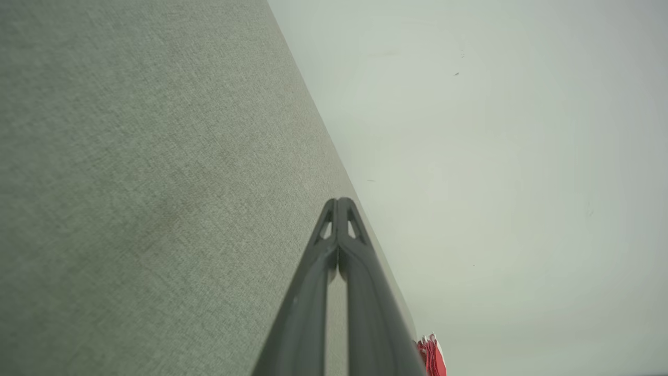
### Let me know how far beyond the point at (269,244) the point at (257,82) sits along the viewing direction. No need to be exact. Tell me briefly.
Looks like 7 cm.

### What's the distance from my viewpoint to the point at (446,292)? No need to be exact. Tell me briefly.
The point at (446,292) sits about 80 cm away.

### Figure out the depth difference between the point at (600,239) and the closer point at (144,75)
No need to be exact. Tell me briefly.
Depth difference is 45 cm.

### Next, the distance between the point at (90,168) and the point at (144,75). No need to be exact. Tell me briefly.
Best guess: 7 cm.

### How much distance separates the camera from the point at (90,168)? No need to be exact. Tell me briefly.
12 cm or so.

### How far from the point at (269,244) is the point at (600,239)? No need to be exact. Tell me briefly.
82 cm or so.

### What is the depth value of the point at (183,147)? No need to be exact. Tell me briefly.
It's roughly 17 cm from the lens.

